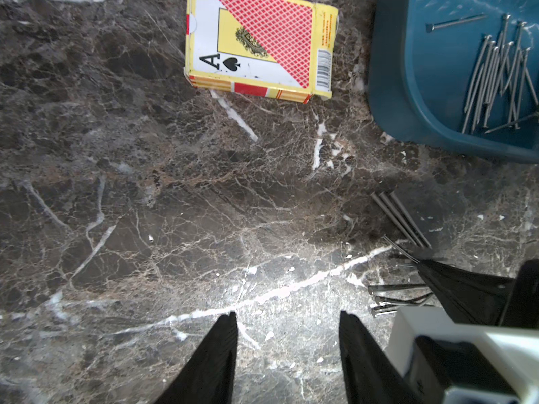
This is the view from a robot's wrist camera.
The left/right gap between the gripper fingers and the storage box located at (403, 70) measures 7.1 cm right.
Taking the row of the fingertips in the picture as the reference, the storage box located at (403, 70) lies above it.
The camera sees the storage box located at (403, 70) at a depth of 14.1 cm.
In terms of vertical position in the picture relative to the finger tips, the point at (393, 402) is further down.
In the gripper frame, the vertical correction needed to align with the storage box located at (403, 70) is 9.0 cm up.
